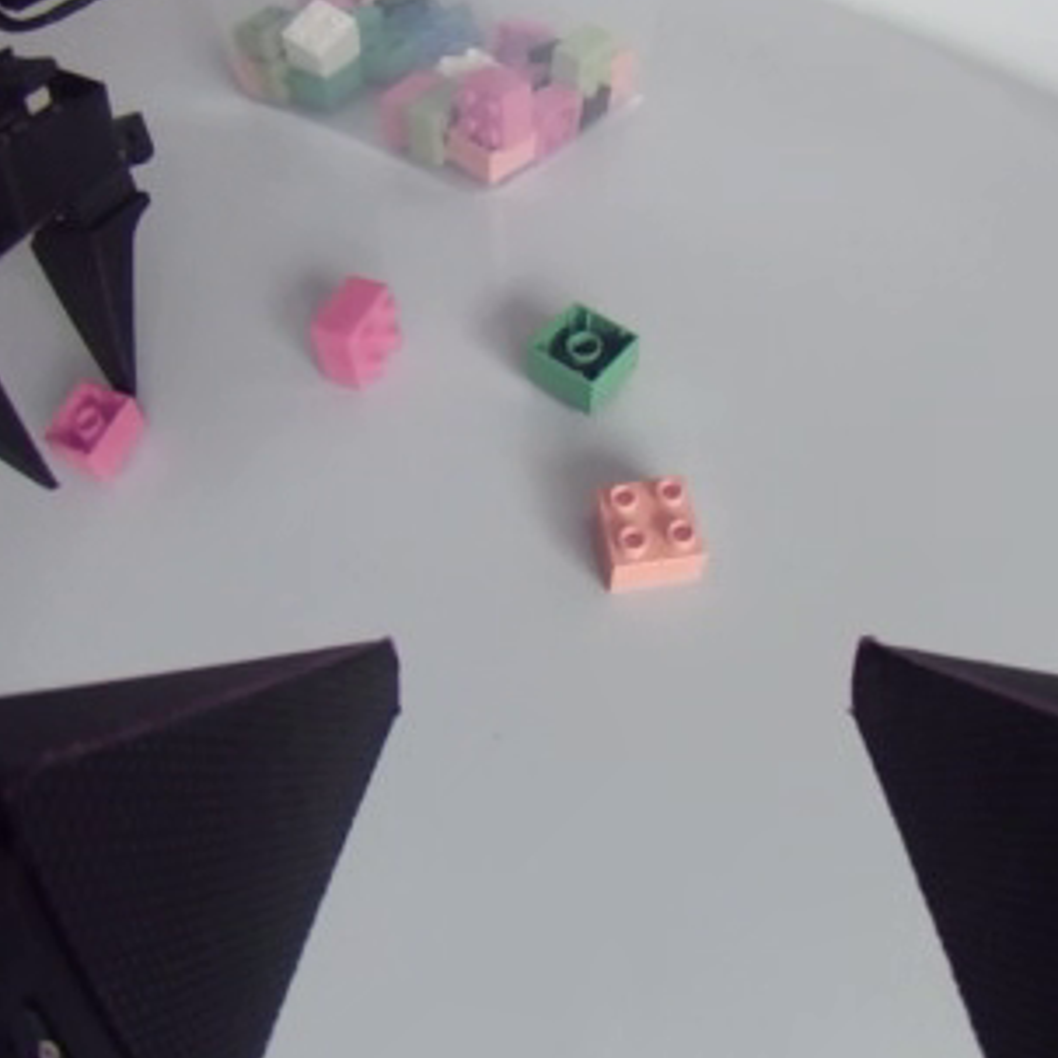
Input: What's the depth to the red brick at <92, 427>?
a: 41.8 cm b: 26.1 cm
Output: b
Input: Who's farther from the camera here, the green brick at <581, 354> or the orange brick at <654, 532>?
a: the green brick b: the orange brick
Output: a
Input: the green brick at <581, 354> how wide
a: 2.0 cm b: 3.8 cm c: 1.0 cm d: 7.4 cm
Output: b
